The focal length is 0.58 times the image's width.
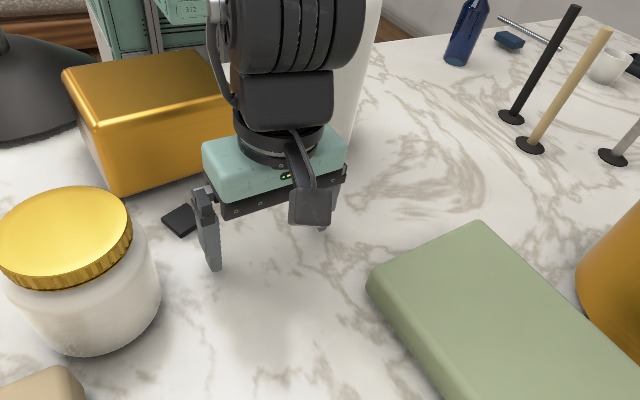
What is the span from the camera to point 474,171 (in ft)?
1.82

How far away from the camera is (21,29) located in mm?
2034

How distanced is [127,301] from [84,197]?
8.3 centimetres

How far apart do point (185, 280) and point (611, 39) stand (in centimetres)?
129.7

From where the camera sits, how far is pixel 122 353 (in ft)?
1.03

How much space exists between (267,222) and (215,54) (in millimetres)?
231

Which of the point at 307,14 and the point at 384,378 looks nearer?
the point at 307,14

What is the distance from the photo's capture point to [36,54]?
19.67 inches

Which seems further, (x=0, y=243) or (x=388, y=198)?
(x=388, y=198)

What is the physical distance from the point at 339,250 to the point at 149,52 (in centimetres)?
72.6

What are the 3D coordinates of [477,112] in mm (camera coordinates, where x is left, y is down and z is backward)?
(-279, -155, -675)

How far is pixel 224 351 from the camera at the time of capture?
326 millimetres

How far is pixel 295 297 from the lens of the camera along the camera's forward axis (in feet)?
1.22

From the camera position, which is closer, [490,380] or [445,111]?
[490,380]

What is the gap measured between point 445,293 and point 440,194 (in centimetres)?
18.8

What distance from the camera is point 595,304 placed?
0.39m

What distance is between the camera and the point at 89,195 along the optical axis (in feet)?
0.93

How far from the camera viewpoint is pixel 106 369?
0.994 feet

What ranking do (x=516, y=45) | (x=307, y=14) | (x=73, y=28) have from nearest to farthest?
(x=307, y=14) < (x=516, y=45) < (x=73, y=28)

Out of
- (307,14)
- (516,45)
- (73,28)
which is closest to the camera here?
(307,14)

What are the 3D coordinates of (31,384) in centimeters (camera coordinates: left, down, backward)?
(18.6, 11.9, -24.5)

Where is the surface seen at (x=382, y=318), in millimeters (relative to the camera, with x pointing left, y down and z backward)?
(-60, 115, -369)

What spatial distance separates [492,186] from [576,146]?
0.23 m
